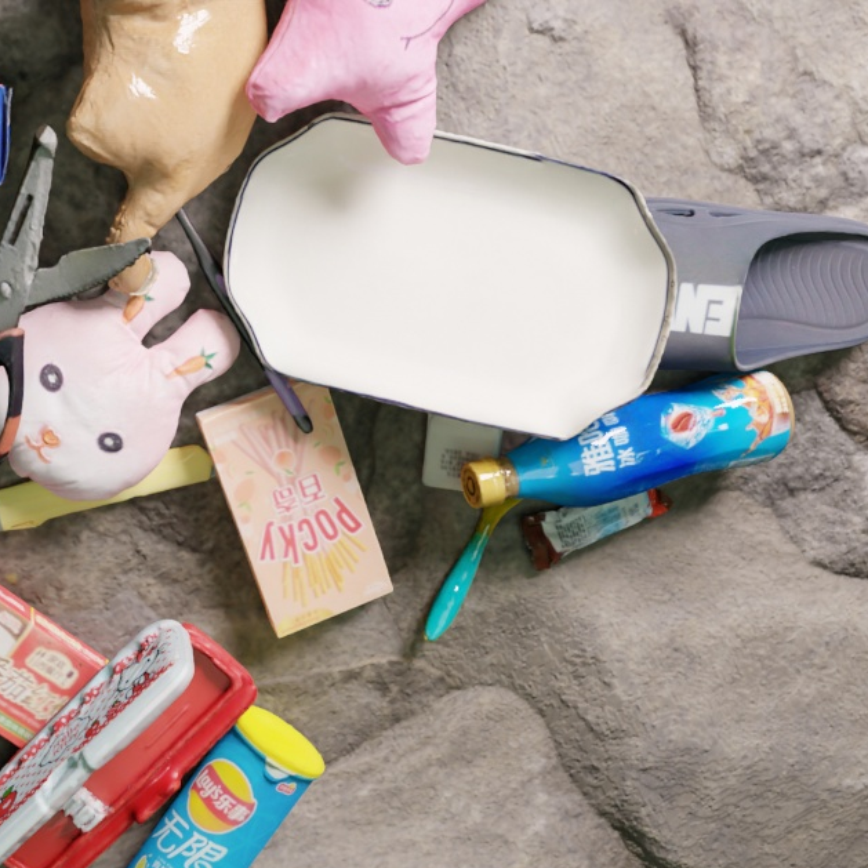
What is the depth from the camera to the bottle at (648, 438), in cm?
80.9
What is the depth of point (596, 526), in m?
0.84
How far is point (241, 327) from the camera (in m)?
0.76
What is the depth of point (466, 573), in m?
0.83
